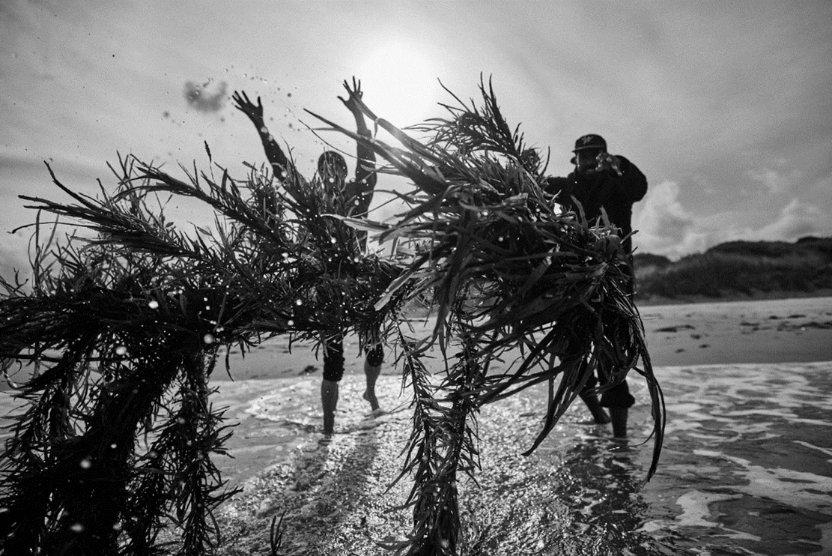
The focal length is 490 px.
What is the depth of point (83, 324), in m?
1.542
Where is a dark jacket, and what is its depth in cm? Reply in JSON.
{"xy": [603, 194], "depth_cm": 284.1}
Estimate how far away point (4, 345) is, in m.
1.481
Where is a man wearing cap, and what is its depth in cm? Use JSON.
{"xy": [618, 203], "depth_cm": 291.0}
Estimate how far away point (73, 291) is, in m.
1.538
